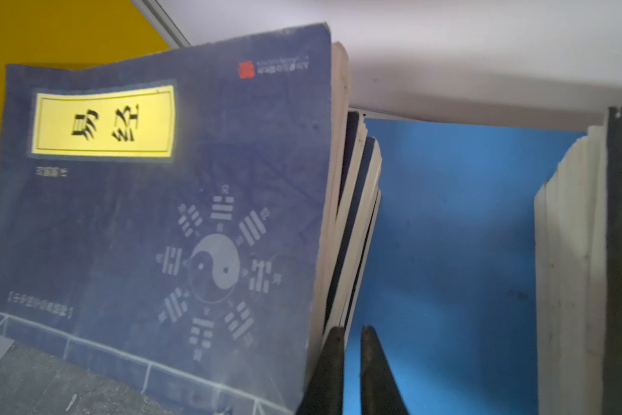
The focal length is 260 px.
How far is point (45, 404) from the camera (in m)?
0.33
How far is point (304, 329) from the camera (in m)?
0.08
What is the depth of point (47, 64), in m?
0.15
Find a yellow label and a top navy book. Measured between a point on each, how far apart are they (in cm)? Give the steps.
Yellow label: pixel (121, 123), depth ≈ 12.8 cm
Top navy book: pixel (162, 174), depth ≈ 11.6 cm
Difference across the image ≈ 3.8 cm
Depth difference = 12.8 − 11.6 = 1.2 cm
Total distance = √(difference across the image² + depth difference²) = √(3.8² + 1.2²) = 4.0 cm
